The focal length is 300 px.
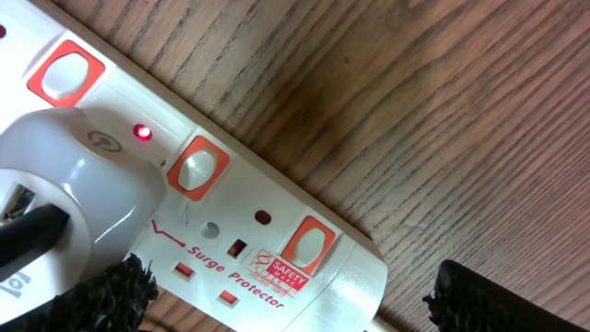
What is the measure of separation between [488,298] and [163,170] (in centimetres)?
10.8

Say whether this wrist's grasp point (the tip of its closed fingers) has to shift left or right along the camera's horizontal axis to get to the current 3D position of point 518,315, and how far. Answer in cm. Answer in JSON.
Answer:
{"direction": "right", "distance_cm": 4.7}

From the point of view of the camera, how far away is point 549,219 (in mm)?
150

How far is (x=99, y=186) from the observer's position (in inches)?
3.07

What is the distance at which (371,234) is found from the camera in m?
0.150

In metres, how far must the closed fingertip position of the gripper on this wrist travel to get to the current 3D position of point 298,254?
0.028

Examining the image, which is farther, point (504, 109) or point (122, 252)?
point (504, 109)

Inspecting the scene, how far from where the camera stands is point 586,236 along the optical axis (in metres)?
0.153

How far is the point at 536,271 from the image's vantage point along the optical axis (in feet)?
0.522

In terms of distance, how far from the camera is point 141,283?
0.303 feet

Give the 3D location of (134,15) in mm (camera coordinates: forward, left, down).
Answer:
(120, 64, -61)

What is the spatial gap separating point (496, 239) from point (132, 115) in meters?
0.179

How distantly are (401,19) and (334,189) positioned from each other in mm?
78

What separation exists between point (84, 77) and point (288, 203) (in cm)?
8.7

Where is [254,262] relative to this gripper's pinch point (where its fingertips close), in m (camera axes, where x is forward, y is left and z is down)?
(0.027, 0.015, 0.005)

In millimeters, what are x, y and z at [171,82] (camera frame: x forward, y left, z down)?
(128, 52, -35)

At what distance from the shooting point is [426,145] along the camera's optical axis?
5.42 inches

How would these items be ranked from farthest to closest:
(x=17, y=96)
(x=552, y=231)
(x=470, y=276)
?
(x=552, y=231), (x=17, y=96), (x=470, y=276)

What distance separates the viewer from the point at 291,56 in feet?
0.412

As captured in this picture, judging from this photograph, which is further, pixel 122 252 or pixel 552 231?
pixel 552 231

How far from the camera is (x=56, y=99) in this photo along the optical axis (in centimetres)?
10.3

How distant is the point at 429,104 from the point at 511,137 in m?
0.044

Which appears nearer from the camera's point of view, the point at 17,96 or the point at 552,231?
the point at 17,96

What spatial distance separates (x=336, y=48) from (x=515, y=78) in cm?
8.1

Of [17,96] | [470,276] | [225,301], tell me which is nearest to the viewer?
[470,276]

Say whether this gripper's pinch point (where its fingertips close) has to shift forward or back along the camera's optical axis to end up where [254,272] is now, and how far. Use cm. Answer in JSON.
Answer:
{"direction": "forward", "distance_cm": 2.8}

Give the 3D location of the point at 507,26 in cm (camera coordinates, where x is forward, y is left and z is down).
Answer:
(12.4, -9.0, -5.8)
